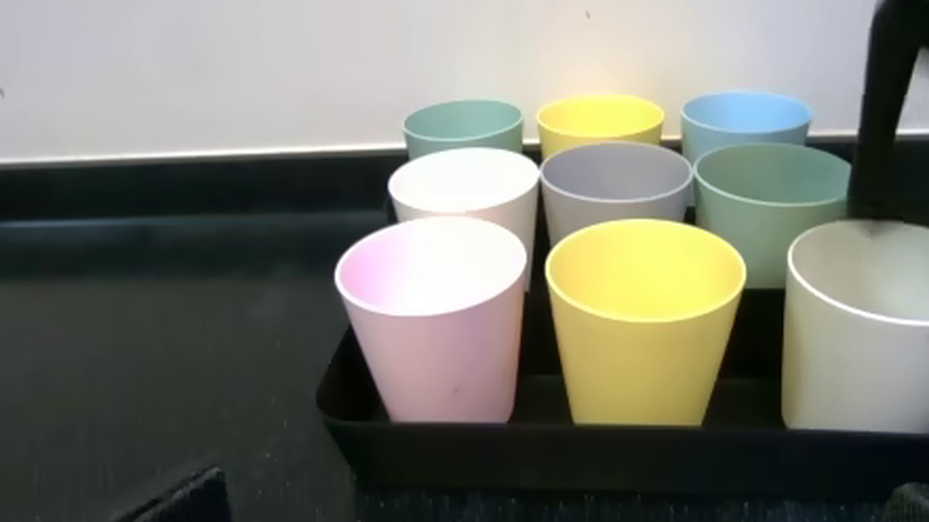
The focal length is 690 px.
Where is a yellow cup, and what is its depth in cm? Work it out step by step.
Pixel: (647, 274)
Endpoints: (645, 219), (645, 424)
Apparent size = 424 - 219 = 205 px
True size ≈ 8.3 cm
Distance from the camera = focal length * true size / apparent size = 690 * 8.3 / 205 = 27.9 cm
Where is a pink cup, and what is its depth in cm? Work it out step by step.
Pixel: (432, 272)
Endpoints: (426, 420), (432, 218)
Apparent size = sqrt((432 - 426)^2 + (420 - 218)^2) = 202 px
True size ≈ 8.1 cm
Distance from the camera = focal length * true size / apparent size = 690 * 8.1 / 202 = 27.7 cm
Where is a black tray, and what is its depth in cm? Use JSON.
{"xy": [740, 455], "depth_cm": 25.5}
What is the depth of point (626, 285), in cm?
28.9
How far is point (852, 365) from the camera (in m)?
0.239
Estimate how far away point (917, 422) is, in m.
0.248
